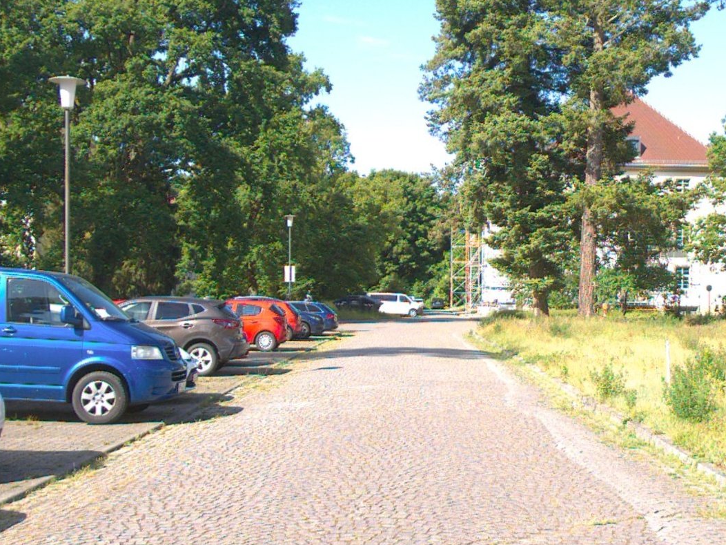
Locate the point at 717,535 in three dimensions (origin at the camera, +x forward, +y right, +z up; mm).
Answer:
(7241, 2370, -1682)

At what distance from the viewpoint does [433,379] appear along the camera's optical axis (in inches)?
840

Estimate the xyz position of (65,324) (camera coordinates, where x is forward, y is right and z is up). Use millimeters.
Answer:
(15021, -3847, -652)

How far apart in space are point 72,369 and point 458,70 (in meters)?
47.0

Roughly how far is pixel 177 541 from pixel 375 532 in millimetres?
1264

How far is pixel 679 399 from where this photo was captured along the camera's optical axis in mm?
12717

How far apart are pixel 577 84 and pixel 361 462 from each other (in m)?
47.9

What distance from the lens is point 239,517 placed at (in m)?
8.11

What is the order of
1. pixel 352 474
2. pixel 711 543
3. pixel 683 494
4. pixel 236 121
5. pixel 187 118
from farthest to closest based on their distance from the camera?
pixel 236 121 > pixel 187 118 > pixel 352 474 > pixel 683 494 > pixel 711 543

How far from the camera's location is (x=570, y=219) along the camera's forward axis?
55.7 metres

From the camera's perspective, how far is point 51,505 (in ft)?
30.4

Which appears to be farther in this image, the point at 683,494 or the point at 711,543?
the point at 683,494

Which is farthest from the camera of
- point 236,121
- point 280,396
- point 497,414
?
point 236,121

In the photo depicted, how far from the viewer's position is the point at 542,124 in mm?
54265

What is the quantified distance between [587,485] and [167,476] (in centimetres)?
371

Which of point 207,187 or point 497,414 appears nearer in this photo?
point 497,414

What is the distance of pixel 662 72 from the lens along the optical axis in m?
57.1

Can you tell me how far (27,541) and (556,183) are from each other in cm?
5018

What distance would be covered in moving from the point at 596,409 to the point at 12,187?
135 feet

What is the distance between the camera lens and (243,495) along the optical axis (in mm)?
8972

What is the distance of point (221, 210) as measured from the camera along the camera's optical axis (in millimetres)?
64827

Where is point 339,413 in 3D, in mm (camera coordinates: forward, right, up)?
(15270, -306, -1825)

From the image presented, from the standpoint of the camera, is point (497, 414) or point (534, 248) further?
point (534, 248)
